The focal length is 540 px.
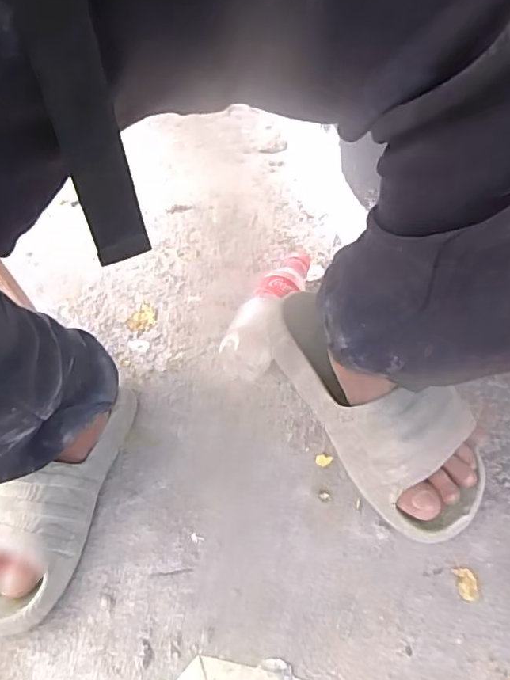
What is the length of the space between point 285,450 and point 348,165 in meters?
0.354

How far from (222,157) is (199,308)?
43.4 centimetres

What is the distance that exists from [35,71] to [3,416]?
18.2 centimetres

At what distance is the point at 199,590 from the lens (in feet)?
1.343

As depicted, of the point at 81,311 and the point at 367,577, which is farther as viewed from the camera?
the point at 81,311

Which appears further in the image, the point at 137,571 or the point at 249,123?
the point at 249,123

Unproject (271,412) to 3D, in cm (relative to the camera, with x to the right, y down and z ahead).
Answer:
(1.6, 7.2, 53.8)

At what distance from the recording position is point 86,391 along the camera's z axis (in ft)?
1.452

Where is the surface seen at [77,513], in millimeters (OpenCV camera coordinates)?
(-146, 143, 436)

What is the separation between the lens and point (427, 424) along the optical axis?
1.384 ft

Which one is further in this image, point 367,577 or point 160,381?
point 160,381

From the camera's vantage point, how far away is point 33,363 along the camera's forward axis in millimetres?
340

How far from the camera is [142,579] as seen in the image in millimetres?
418

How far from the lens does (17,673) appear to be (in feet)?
1.224

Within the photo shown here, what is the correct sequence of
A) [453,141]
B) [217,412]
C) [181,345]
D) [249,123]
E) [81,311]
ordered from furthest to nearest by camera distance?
[249,123]
[81,311]
[181,345]
[217,412]
[453,141]

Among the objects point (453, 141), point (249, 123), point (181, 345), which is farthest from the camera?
point (249, 123)

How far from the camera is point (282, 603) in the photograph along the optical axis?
0.398m

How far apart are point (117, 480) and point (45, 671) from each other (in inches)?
6.31

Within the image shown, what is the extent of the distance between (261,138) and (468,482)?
0.819m

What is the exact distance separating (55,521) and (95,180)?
0.884 ft

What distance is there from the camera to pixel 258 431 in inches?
20.54

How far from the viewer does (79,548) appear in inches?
16.90

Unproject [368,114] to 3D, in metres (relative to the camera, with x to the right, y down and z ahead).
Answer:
(0.041, -0.081, 0.202)
